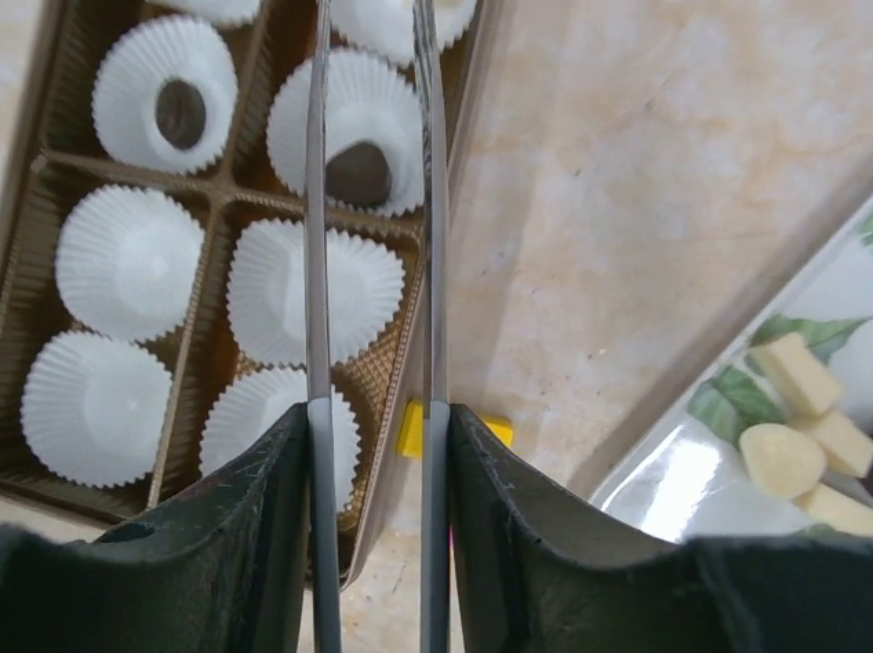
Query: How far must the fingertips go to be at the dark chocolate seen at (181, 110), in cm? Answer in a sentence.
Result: Measured from the fingertips, the dark chocolate seen at (181, 110) is 23.5 centimeters away.
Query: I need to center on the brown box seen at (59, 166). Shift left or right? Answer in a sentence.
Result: To grasp the brown box, the jaws have to slide left.
